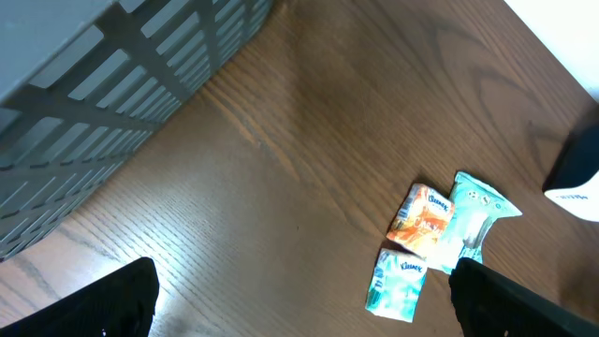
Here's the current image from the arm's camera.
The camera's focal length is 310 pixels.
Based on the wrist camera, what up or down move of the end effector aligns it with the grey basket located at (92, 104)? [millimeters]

40 millimeters up in the tool frame.

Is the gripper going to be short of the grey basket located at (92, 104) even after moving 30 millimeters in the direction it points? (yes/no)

Yes.

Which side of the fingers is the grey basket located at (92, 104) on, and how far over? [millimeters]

From here, 90 millimeters left.

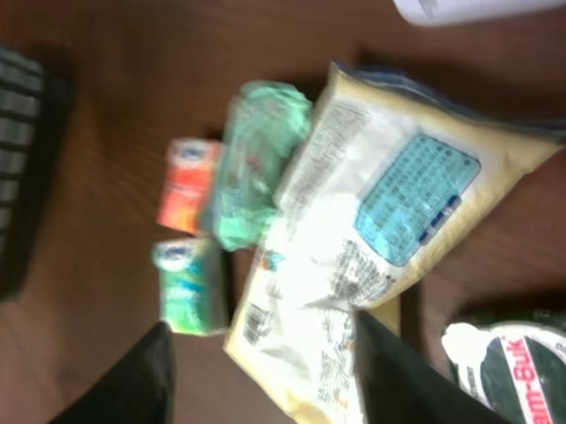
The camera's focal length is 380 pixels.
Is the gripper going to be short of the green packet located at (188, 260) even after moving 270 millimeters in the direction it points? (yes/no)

No.

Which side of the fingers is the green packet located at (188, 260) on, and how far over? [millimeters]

From here, 48 millimeters left.

